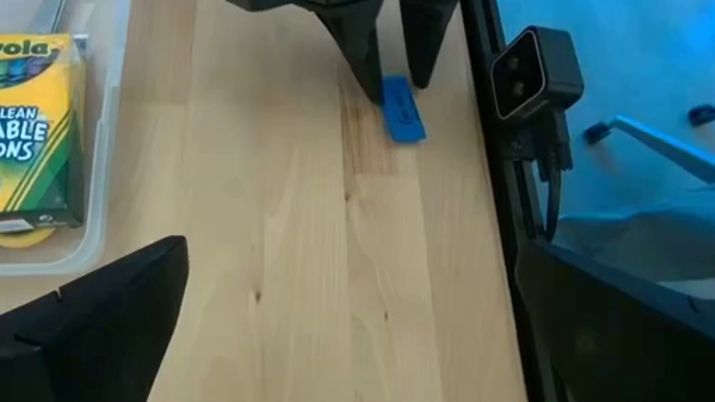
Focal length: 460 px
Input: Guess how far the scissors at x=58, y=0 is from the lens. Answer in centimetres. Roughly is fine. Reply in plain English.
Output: Along the camera's viewing axis, the scissors at x=58, y=0 is 28 cm out.
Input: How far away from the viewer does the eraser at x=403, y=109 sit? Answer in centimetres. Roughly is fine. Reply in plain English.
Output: The distance between the lens and the eraser at x=403, y=109 is 29 cm.
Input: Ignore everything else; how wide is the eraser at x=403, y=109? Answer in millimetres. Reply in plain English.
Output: To fit around the eraser at x=403, y=109, the fingers should spread 24 mm.
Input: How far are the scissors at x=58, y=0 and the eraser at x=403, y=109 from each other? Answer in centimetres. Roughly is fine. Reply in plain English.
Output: From the scissors at x=58, y=0 to the eraser at x=403, y=109 it is 23 cm.
